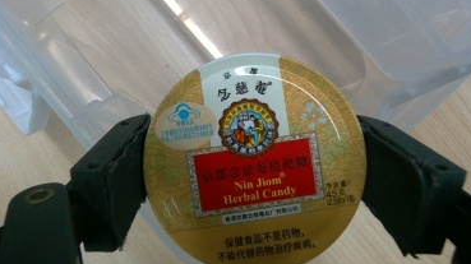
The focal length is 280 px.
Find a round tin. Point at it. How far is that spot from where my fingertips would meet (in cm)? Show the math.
Where the fingertips would meet: pixel (247, 129), depth ≈ 11.2 cm
Round tin: pixel (254, 162), depth ≈ 7.8 cm
Ahead = object depth − fingertip depth = 7.8 − 11.2 = -3.4 cm
Right of the fingertips ≈ -0.1 cm
Down from the fingertips ≈ 0.7 cm
Total distance = √(ahead² + right² + down²) = √((-3.4)² + (-0.1)² + 0.7²) = 3.5 cm
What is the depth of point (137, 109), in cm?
22.0
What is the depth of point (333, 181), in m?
0.078
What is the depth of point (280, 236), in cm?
7.9
